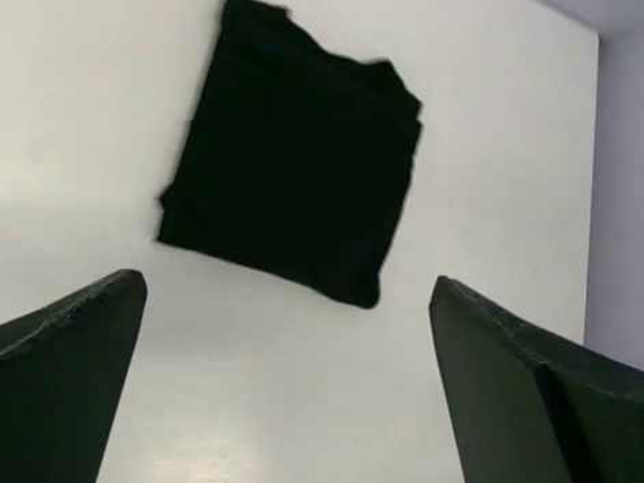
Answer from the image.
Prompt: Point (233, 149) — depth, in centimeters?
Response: 45.3

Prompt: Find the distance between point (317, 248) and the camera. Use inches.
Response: 19.8

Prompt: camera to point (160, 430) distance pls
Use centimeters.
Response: 44.2

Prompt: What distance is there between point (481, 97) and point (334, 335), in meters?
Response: 0.341

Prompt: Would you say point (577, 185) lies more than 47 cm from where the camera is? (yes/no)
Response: yes

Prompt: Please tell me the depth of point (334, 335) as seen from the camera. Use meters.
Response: 0.535

